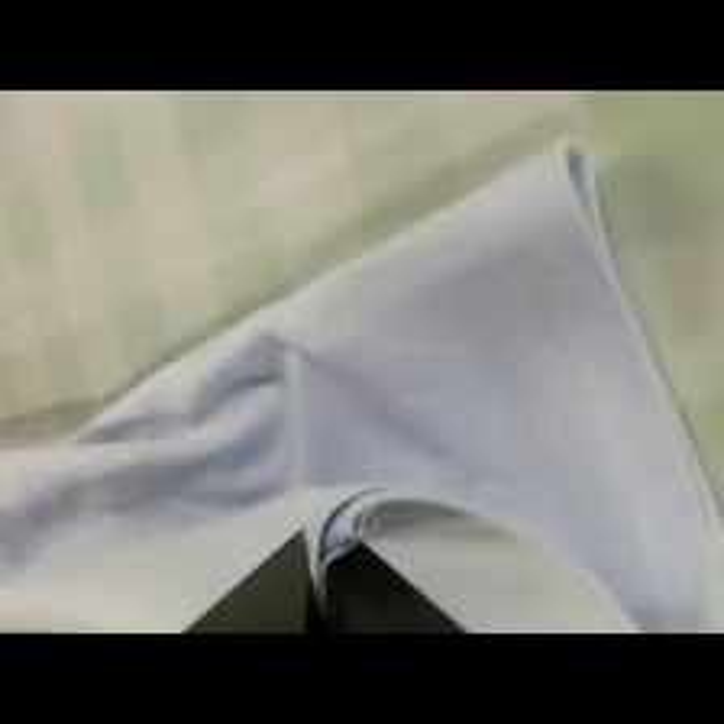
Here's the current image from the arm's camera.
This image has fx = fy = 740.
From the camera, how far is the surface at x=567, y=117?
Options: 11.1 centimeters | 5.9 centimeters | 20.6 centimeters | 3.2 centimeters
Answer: 20.6 centimeters
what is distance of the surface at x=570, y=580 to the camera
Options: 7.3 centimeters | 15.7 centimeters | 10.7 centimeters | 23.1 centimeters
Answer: 23.1 centimeters
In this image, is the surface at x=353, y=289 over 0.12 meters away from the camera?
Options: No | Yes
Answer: Yes
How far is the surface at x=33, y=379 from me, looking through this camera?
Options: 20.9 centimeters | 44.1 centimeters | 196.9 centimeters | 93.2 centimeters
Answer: 44.1 centimeters
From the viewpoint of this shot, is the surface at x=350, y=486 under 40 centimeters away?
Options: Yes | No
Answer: Yes
